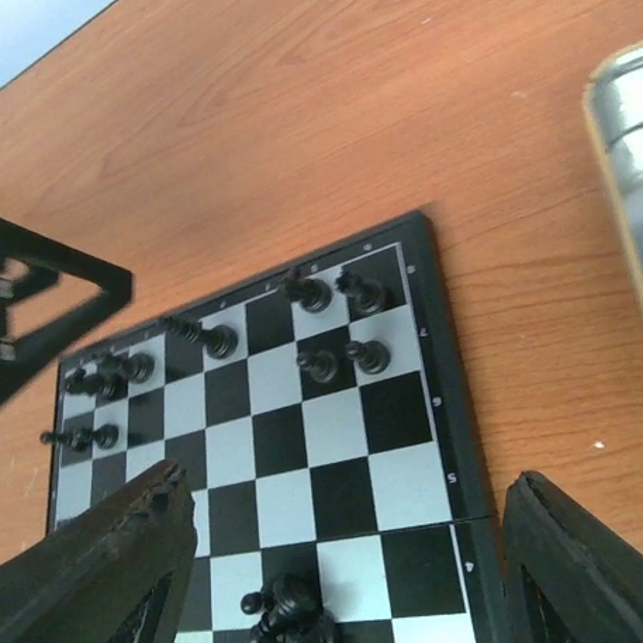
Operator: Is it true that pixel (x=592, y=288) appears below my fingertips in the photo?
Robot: No.
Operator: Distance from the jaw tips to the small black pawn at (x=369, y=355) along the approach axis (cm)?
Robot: 14.0 cm ahead.
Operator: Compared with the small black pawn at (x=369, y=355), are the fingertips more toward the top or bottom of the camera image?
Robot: The fingertips are closer to the bottom edge than the small black pawn at (x=369, y=355).
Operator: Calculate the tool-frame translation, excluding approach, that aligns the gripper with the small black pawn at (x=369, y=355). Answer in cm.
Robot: It's 0.7 cm right and 6.3 cm down.
